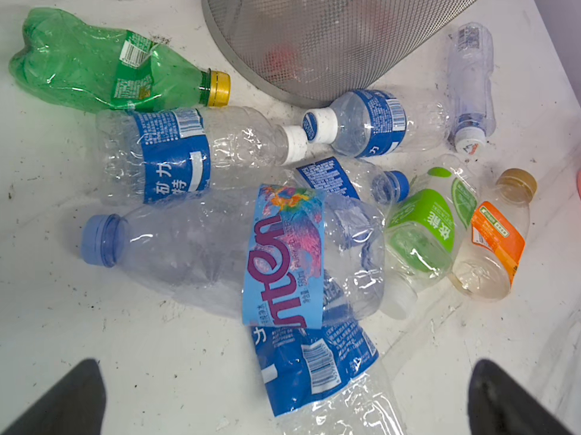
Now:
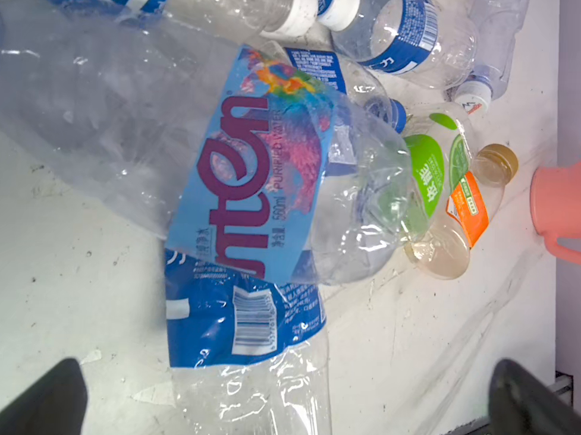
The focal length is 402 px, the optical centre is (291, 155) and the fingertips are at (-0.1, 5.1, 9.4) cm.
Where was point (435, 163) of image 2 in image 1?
[440, 208]
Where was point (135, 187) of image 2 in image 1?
[218, 293]
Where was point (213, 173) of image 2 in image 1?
[257, 270]
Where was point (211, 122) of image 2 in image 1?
[250, 240]
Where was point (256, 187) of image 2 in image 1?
[284, 270]
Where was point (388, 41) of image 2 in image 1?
[367, 136]
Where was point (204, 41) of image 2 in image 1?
[236, 194]
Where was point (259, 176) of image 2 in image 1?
[284, 263]
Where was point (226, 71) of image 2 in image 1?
[253, 206]
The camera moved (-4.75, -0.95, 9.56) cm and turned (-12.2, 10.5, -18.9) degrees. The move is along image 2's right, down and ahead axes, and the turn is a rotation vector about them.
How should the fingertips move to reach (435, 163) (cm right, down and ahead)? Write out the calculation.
Same point in image 1: (440, 208)
Lens distortion: small
Without the rotation = (440, 208) rotated by (12.2, -10.5, 18.9) degrees = (350, 154)
Shift in x = 350 - 435 = -85 px
Pixels from centre = 350 - 291 = 59 px
Depth = (focal length × move right - pixels from centre × move ahead) / shift = (402 × (-4.75) - 59 × 9.56) / (-85) = (-1909.5 - 564.04) / (-85) = -2473.54 / (-85) = 29.1 cm
Right of the camera = (x - centre x) × depth / focal length = (435 - 291) × 29.1 / 402 = 10.4 cm
Down from the camera = (y - centre y) × depth / focal length = (163 - 155) × 29.1 / 402 = 0.6 cm
From the fingertips = (right, down, depth) - fingertips = (10.4, 0.6, 29.1) - (-0.1, 5.1, 9.4) = (10.5, -4.5, 19.7) cm
Would the fingertips close on that exact spot? no
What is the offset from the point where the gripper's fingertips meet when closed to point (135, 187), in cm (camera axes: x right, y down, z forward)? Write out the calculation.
Same point in image 1: (218, 293)
Lens distortion: small, but non-square pixels can throw off triangulation
Depth ≈ 14.6 cm
Right of the camera = (x - centre x) × depth / focal length = (135 - 291) × 14.6 / 402 = -5.7 cm
Down from the camera = (y - centre y) × depth / focal length = (187 - 155) × 14.6 / 402 = 1.2 cm
From the fingertips = (right, down, depth) - fingertips = (-5.7, 1.2, 14.6) - (-0.1, 5.1, 9.4) = (-5.6, -3.9, 5.2) cm
Would the fingertips close on that exact spot? no
